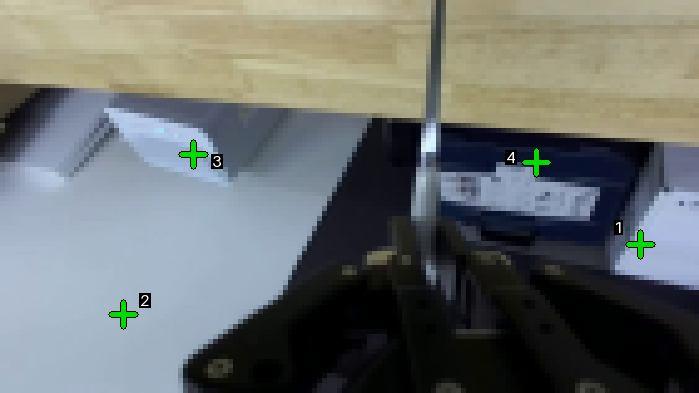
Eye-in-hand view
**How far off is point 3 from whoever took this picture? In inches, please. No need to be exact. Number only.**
45

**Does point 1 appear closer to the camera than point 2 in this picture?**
Yes.

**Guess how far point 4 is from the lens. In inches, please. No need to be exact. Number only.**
29

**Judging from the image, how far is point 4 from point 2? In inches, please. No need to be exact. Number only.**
44

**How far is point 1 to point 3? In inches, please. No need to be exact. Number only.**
42

